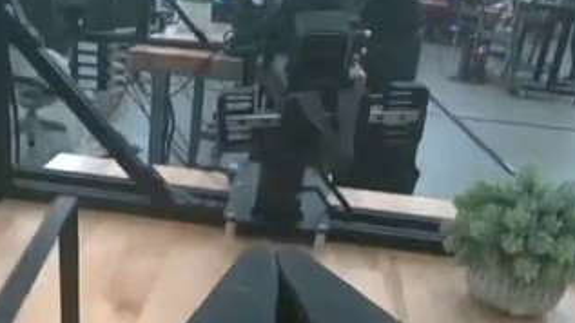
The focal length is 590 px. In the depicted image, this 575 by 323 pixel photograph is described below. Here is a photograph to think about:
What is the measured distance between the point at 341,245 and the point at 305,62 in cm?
27.2

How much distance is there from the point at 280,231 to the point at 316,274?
616 millimetres

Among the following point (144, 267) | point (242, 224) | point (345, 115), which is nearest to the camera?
point (345, 115)

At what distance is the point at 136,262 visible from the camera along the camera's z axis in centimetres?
61.1

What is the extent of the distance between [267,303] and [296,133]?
455 mm

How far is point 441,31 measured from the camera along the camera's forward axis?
186.15 inches

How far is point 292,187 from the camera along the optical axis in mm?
701

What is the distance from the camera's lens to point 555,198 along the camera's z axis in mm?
561

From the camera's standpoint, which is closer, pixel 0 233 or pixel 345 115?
pixel 345 115

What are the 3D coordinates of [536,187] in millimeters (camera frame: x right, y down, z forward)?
(231, 25, 573)

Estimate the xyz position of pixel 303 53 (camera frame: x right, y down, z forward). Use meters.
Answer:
(0.012, -0.094, 0.518)

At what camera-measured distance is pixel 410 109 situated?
0.57 m

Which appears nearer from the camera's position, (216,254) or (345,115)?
(345,115)

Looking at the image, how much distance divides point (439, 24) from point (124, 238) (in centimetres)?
442.7

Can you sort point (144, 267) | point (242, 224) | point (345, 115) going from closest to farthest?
point (345, 115) < point (144, 267) < point (242, 224)

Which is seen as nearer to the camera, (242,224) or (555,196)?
(555,196)

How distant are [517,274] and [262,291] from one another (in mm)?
520

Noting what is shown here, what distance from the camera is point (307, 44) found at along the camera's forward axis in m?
0.51

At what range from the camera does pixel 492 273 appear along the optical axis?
0.57m

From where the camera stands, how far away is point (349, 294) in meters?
0.08

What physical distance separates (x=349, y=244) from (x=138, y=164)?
0.28 m

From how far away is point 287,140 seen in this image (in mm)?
537

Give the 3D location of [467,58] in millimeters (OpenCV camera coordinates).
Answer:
(1390, -801, 4769)
